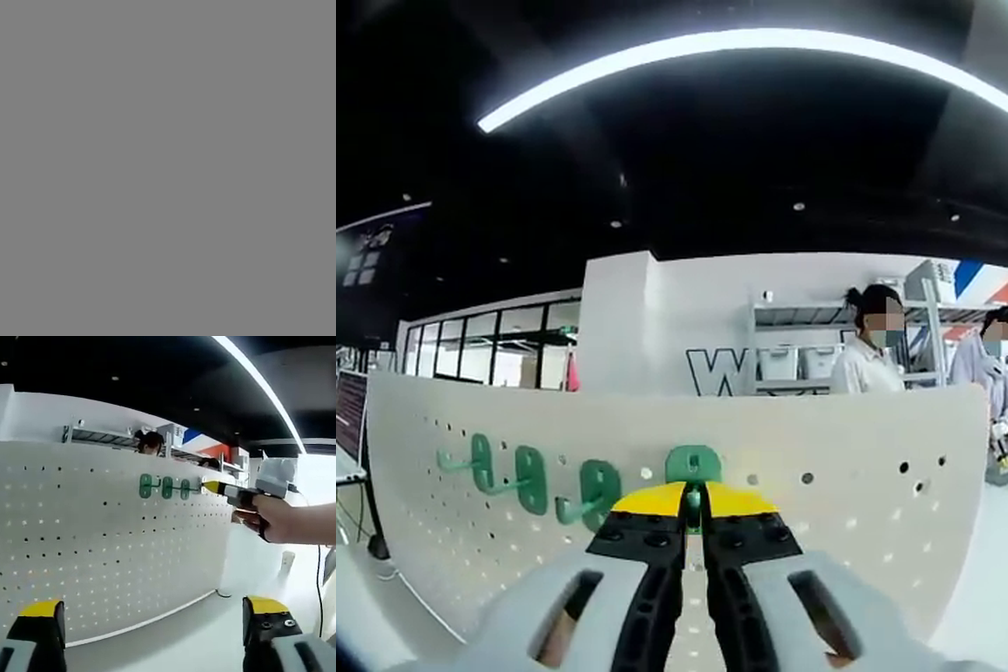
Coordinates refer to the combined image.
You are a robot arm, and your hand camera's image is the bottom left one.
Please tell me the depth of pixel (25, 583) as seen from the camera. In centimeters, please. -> roughly 19.8cm
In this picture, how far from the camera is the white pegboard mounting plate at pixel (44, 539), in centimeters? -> roughly 22.1cm
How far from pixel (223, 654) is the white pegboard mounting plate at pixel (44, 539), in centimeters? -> roughly 39.2cm
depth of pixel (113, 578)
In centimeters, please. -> roughly 30.3cm
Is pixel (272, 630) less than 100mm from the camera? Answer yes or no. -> yes
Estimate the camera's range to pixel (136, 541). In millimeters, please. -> roughly 328mm
